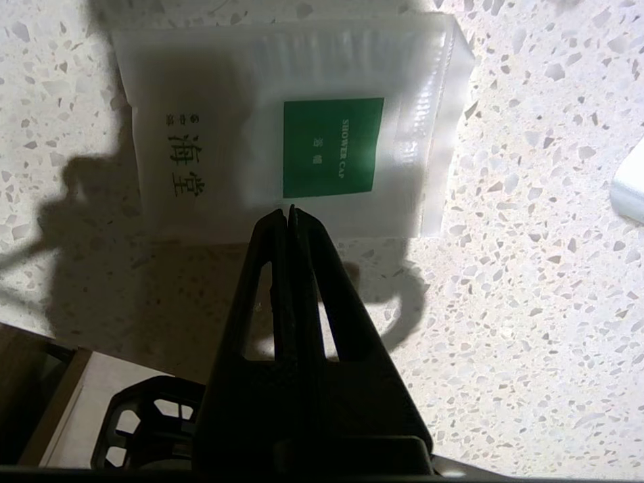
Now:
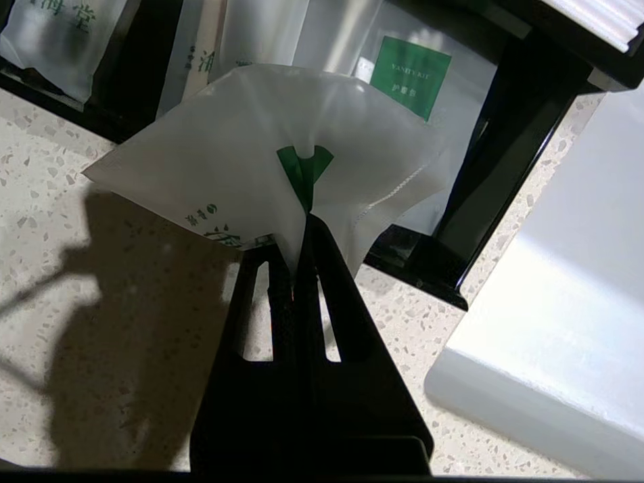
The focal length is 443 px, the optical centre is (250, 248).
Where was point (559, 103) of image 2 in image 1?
out of view
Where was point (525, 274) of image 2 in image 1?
out of view
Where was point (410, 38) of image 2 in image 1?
out of view
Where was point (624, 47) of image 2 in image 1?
out of view
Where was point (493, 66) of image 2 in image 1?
out of view
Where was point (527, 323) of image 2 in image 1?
out of view
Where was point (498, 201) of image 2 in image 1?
out of view
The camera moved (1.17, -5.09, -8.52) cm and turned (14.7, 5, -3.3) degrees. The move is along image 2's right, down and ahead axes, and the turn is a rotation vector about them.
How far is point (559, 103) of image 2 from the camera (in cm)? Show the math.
In image 1: out of view, so can't triangulate
Depth ≈ 16.2 cm
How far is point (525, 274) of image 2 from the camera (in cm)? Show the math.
In image 1: out of view, so can't triangulate
Depth ≈ 38.0 cm
